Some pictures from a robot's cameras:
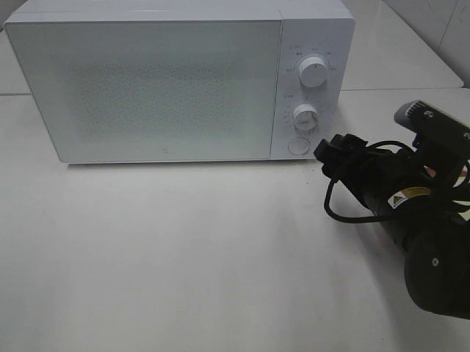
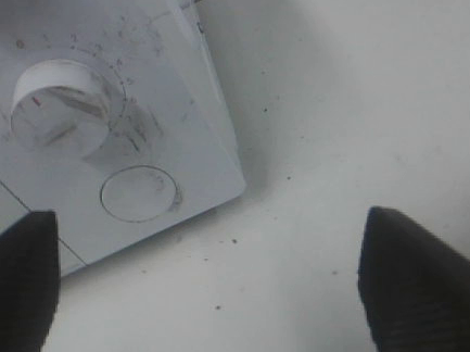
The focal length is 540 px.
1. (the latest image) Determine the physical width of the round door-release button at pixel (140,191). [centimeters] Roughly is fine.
4 centimetres.
